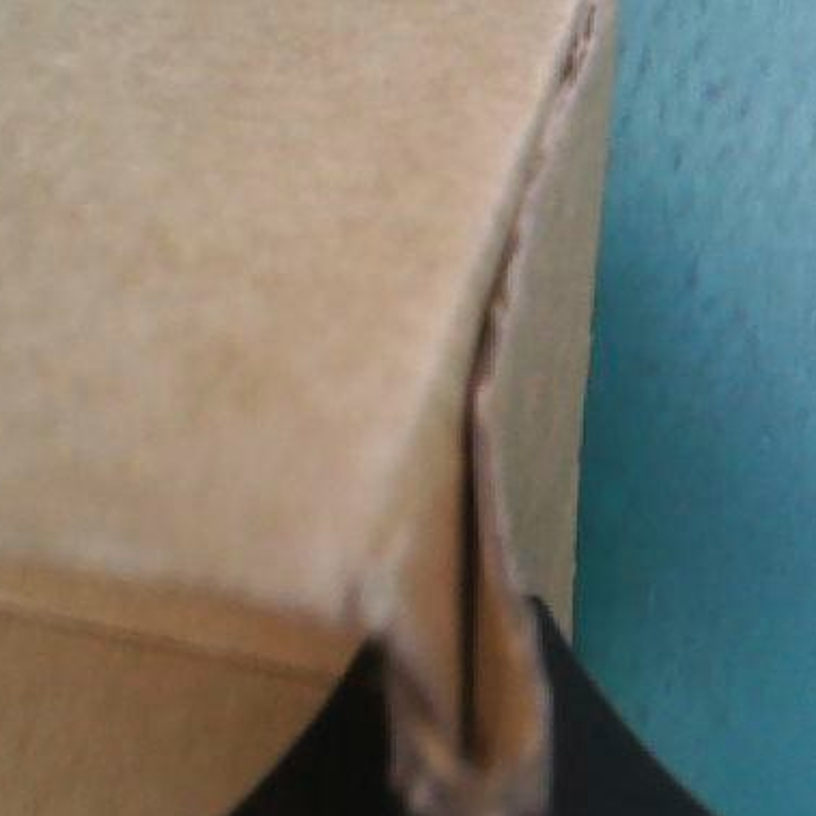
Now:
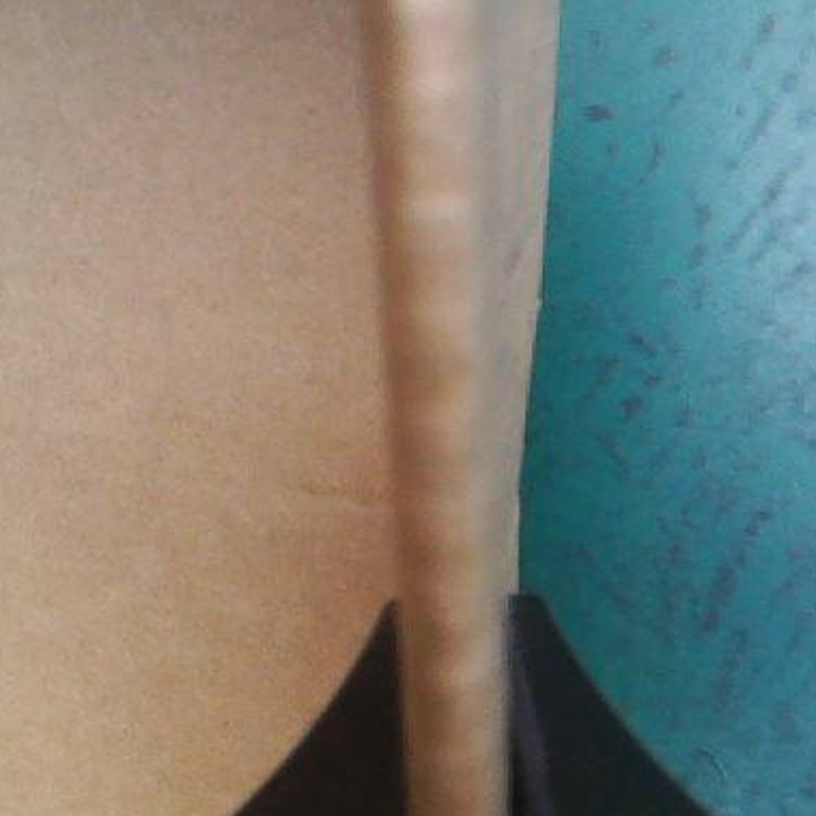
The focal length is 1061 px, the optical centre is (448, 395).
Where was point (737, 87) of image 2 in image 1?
out of view
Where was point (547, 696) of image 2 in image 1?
on the gripper
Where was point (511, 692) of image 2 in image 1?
on the gripper
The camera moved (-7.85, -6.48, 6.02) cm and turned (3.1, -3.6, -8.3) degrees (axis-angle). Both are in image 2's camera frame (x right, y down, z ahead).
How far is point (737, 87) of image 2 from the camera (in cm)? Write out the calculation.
Same point in image 1: out of view, so can't triangulate
Depth by eye ≈ 20.1 cm
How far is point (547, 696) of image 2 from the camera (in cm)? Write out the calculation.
Same point in image 1: it moves with the camera, so can't triangulate
Depth by eye ≈ 9.5 cm
